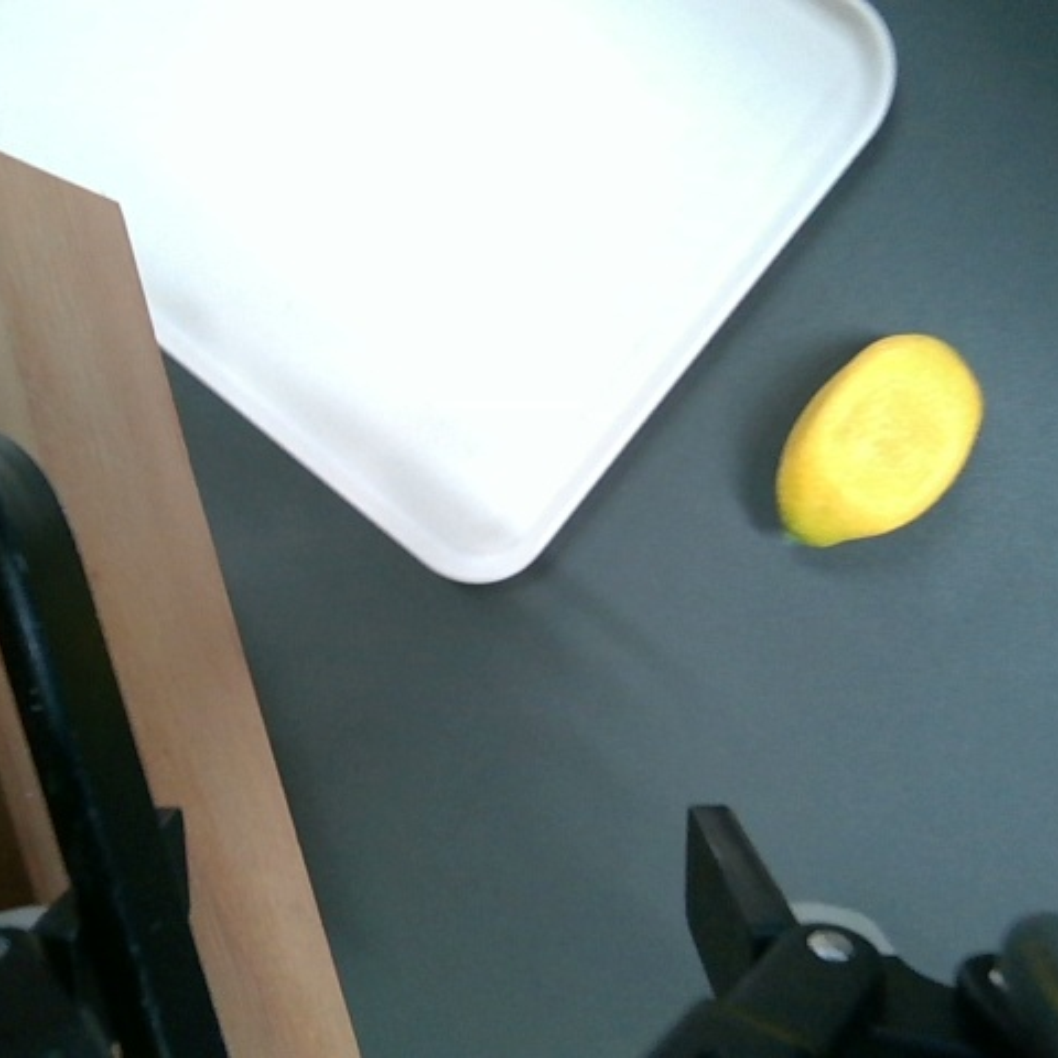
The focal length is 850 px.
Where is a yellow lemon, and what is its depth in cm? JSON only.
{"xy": [880, 441], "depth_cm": 30.4}
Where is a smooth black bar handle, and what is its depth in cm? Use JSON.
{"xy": [3, 505], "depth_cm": 10.6}
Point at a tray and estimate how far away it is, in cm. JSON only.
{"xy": [444, 236], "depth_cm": 35.8}
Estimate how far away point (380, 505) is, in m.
0.38
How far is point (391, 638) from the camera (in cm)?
39.1
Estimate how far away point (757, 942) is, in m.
0.10
